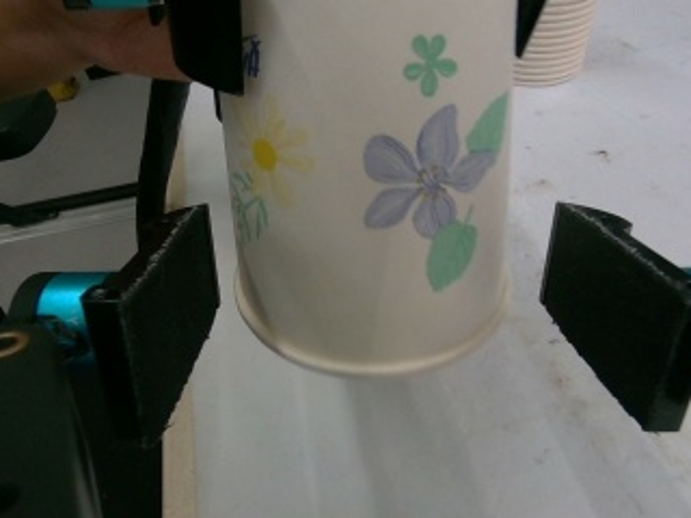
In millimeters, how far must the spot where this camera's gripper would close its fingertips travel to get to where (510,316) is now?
119

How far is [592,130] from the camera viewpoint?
0.309m

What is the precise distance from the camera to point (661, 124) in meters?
0.306

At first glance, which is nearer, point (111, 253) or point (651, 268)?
point (651, 268)

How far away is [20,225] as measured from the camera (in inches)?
53.93

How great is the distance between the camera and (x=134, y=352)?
7.2cm

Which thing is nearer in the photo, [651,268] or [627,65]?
[651,268]

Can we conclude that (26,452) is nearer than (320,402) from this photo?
Yes

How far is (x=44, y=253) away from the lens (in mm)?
1268

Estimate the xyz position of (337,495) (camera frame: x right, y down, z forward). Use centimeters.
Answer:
(-0.3, 8.3, 16.4)

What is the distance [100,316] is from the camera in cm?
6.9

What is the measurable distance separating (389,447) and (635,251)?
0.395 ft

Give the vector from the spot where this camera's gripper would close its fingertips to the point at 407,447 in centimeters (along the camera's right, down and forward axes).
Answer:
(1.4, 6.4, 6.1)

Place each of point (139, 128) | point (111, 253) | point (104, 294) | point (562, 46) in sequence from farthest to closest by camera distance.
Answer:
point (139, 128) > point (111, 253) > point (562, 46) > point (104, 294)

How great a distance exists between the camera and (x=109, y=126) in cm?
177.8

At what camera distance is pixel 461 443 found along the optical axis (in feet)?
0.565

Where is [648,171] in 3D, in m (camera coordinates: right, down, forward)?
(0.177, -0.051, 0.273)

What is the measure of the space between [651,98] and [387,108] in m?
0.333

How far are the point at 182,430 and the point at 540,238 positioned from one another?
0.633ft

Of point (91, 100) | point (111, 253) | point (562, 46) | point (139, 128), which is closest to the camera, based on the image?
point (562, 46)

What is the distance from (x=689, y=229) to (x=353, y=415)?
194 mm

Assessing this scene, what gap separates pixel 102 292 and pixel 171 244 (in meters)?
0.019

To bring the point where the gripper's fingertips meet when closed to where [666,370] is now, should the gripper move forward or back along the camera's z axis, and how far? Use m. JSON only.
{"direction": "back", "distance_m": 0.037}

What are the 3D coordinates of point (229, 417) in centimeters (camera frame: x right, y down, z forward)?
(-4.7, 6.4, 19.0)

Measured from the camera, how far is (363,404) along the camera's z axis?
7.38 inches

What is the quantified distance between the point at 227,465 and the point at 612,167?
0.864 feet

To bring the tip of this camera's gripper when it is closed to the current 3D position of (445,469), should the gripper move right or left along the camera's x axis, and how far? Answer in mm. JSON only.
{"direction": "right", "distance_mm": 27}
